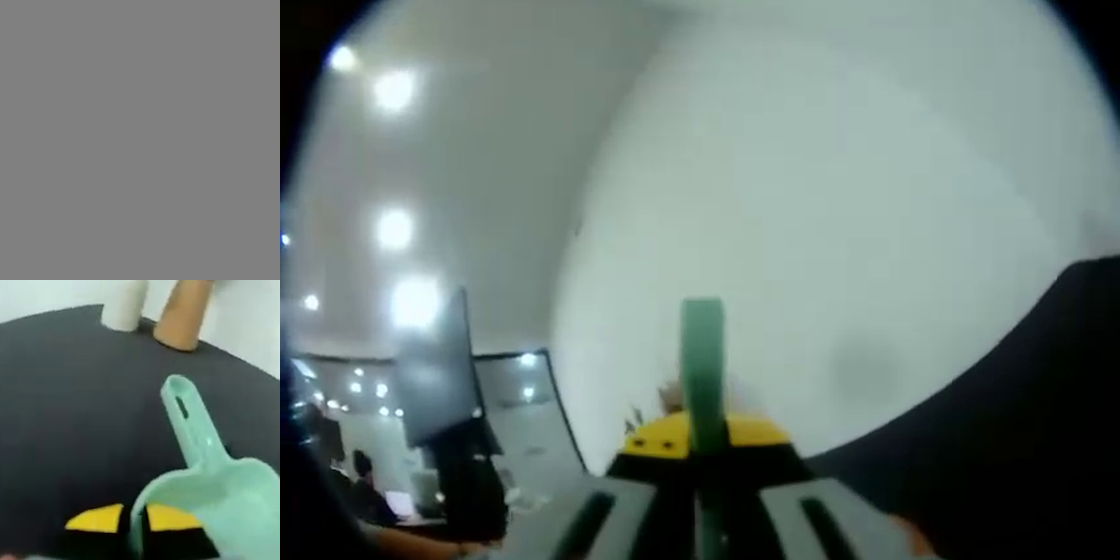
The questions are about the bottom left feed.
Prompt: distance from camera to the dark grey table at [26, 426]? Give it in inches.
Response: 6.6 in

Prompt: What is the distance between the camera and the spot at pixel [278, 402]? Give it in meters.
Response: 0.351 m

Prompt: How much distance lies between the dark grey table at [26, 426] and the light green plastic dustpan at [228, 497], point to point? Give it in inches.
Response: 6.2 in

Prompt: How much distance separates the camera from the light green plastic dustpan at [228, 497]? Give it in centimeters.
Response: 13.7 cm

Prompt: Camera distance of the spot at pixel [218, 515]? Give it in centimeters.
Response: 13.0 cm

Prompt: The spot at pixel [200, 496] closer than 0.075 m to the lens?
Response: No

